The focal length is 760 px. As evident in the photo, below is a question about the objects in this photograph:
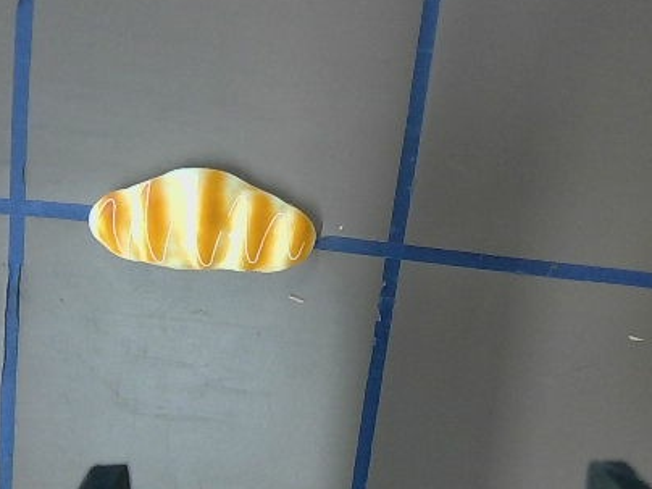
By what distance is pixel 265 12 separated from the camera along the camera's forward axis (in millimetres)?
457

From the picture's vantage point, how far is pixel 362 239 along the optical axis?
47.7 centimetres

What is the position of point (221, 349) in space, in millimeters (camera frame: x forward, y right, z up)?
(489, -68, -69)

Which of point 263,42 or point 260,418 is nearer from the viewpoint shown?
point 263,42

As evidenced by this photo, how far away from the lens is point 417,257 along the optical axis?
0.479 m

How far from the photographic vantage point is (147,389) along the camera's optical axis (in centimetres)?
49.4

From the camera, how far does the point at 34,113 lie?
0.467 m

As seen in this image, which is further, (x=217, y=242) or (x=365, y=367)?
(x=365, y=367)

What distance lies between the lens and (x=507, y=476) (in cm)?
50.1

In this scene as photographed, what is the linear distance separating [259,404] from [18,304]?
0.559 ft

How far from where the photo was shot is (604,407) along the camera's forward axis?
49.2 cm

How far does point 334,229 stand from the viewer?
1.564ft

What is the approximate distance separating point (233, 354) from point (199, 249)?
84 millimetres

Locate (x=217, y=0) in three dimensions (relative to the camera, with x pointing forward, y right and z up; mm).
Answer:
(457, -65, 144)

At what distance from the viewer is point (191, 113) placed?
46.6 centimetres

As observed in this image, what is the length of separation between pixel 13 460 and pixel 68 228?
0.168 meters

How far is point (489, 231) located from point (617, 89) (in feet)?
0.365

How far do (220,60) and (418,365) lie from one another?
228 millimetres

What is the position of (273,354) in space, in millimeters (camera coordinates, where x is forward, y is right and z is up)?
(489, -34, -72)

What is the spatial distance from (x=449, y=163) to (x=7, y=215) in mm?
280
